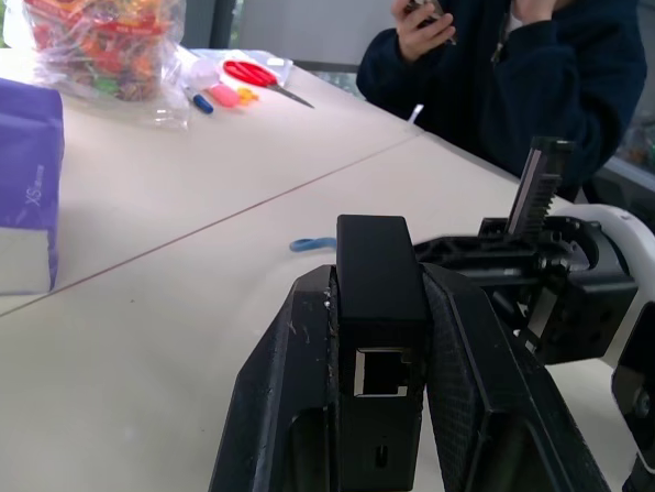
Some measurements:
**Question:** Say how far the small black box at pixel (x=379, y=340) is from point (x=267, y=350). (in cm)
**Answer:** 2.3 centimeters.

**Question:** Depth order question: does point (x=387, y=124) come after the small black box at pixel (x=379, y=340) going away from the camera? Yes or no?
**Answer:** Yes.

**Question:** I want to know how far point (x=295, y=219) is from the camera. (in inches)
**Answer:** 14.1 inches.

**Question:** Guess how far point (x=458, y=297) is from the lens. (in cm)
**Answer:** 7.5 centimeters.

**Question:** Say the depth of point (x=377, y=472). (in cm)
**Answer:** 9.4 centimeters.

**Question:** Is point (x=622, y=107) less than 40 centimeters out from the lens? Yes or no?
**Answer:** No.

